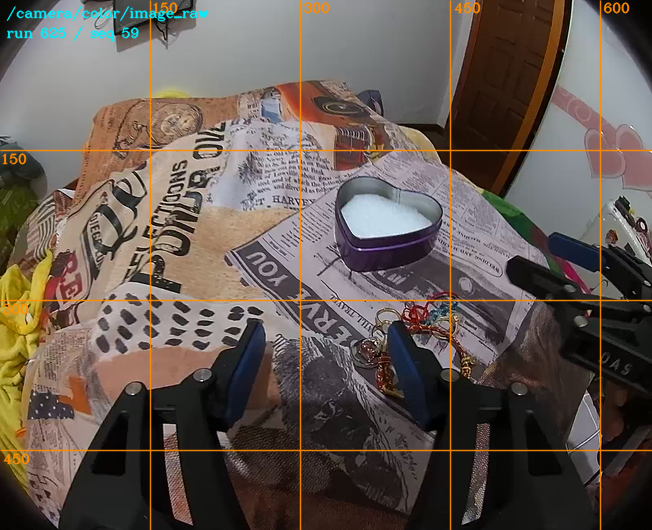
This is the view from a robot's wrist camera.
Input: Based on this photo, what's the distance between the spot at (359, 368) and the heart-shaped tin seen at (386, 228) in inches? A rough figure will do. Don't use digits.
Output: Five inches.
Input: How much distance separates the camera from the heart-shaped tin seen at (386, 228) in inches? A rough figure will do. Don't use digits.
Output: Eight inches.
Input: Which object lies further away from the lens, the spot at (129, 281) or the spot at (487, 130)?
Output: The spot at (487, 130).
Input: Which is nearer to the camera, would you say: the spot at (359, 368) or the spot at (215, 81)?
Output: The spot at (359, 368).
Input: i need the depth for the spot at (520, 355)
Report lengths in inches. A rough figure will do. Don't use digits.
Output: Five inches.
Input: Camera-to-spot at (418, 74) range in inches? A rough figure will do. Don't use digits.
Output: Fifty-four inches.
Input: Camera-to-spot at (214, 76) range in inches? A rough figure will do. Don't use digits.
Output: Thirty-six inches.
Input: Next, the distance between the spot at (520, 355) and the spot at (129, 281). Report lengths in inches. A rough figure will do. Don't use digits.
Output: Eleven inches.
